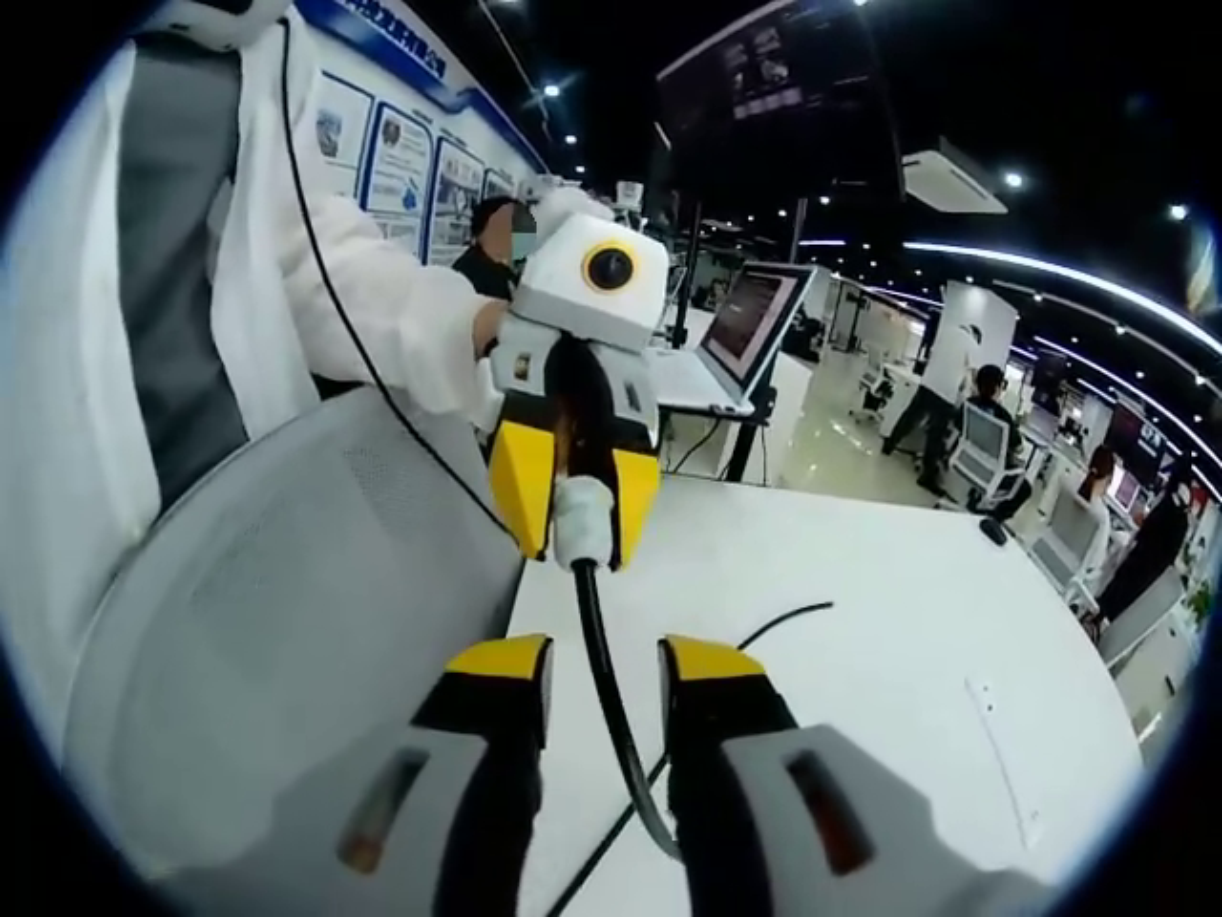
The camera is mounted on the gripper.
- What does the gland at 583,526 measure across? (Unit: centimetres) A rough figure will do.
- About 2 cm
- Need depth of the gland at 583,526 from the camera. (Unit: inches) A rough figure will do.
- About 5 in
